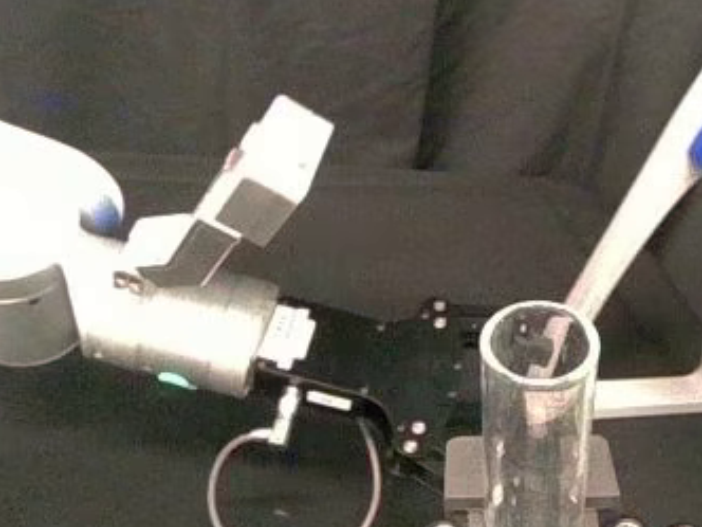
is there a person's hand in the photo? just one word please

no

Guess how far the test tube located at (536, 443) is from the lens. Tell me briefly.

About 14.2 cm.

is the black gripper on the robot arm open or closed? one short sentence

i can't tell for sure, since the tips of the gripper are hidden behind the glass.

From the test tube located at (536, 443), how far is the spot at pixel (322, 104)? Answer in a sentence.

That's roughly 69.8 cm.

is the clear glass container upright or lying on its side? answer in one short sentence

it's standing upright.

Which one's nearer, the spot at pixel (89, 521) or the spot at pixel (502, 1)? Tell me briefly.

Closer: the spot at pixel (89, 521)

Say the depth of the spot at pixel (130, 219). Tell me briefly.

Close to 73.3 cm.

